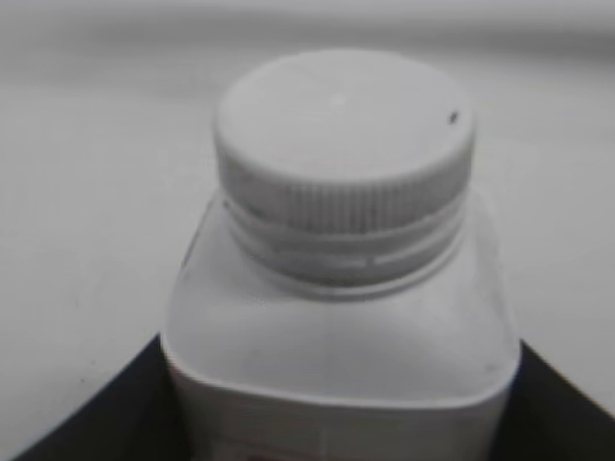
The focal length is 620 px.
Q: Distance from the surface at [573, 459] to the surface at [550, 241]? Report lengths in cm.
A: 18.3 cm
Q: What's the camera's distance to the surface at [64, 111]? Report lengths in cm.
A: 33.0 cm
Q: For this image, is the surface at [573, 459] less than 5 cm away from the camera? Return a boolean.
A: false
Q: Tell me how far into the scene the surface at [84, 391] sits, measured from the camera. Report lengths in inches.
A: 8.0 in
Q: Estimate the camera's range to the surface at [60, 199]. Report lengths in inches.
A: 10.9 in
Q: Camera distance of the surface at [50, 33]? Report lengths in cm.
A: 39.8 cm
